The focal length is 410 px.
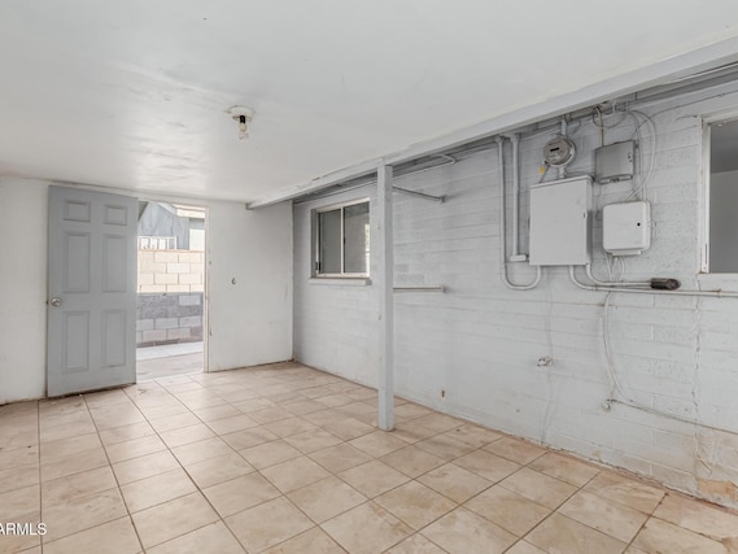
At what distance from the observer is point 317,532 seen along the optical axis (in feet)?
6.90

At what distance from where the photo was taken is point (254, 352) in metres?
5.82

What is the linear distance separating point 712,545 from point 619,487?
0.54 metres

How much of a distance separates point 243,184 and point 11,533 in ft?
11.4

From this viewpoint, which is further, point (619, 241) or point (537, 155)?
point (537, 155)

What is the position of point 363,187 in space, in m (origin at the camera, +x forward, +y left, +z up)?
(4.84, 0.06, 1.05)

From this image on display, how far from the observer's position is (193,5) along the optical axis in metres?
1.53

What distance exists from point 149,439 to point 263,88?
279 cm

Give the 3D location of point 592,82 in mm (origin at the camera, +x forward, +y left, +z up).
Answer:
(2141, -1157, 1009)

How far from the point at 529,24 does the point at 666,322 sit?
1.91 meters

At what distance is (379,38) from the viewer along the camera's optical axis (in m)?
1.77

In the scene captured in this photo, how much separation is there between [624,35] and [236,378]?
4933 mm

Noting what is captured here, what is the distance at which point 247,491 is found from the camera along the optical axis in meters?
2.50

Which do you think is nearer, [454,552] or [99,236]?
[454,552]

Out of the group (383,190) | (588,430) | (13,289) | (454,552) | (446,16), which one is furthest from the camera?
(13,289)

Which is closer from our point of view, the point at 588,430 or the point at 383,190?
the point at 588,430

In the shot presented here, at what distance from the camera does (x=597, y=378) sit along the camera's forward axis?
2.78 meters

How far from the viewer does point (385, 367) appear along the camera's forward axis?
3.46 metres

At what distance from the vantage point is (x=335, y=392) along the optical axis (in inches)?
180

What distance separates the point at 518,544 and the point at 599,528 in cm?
48

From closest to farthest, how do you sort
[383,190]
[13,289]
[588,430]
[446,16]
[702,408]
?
[446,16] < [702,408] < [588,430] < [383,190] < [13,289]

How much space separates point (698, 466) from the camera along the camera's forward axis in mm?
2368

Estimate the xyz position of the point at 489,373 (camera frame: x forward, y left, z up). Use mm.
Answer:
(3448, -1008, -802)
